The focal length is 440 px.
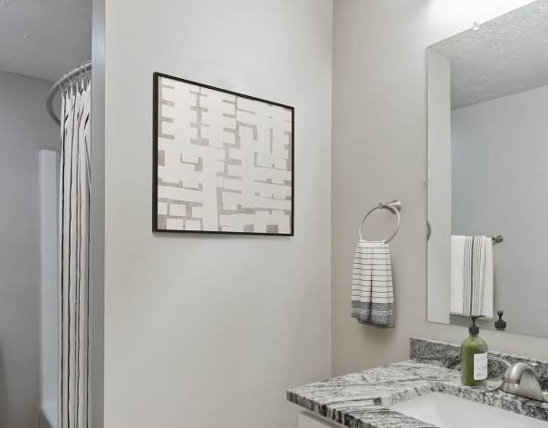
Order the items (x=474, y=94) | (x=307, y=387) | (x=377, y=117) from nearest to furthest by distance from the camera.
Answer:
(x=307, y=387) → (x=474, y=94) → (x=377, y=117)

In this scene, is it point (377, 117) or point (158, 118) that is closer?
point (158, 118)

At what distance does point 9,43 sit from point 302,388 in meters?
2.32

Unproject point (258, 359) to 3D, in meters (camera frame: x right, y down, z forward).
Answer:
(-0.06, 0.56, 1.67)

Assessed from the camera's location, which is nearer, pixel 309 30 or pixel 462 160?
pixel 462 160

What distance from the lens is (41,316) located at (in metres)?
2.73

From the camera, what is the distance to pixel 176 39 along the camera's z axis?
5.00 ft

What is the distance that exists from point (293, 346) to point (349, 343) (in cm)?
24

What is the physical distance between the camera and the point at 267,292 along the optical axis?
1712 millimetres

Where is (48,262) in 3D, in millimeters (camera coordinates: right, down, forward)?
(-1428, 312, 2747)

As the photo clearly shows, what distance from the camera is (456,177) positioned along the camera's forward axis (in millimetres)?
1521

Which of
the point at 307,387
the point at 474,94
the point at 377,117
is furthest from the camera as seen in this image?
the point at 377,117

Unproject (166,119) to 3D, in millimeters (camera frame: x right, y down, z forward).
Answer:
(-353, -304, 1468)

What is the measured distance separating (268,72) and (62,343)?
54.3 inches

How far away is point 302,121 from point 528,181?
2.87ft

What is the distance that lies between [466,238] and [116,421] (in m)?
1.26

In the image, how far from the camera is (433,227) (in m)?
1.56

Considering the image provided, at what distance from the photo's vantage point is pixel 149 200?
4.67 ft

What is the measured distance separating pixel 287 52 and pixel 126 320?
1.21 m

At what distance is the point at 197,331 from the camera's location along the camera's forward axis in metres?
1.51

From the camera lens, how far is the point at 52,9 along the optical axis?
2.06 m

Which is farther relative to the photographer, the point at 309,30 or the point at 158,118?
the point at 309,30

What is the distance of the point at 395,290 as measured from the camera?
1.66m
